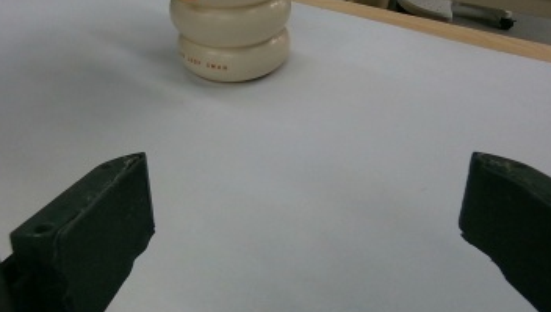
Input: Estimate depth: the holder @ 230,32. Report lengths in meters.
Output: I'd estimate 0.258 meters.
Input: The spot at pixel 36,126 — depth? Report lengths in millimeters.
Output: 255 millimeters or so.
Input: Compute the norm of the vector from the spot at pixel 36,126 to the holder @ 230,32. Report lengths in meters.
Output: roughly 0.164 meters
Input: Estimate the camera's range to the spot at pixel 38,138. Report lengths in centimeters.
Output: Roughly 24.5 centimeters from the viewpoint.
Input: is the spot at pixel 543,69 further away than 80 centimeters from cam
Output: no
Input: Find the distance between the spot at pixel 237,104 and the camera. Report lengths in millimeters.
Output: Its depth is about 277 millimeters.
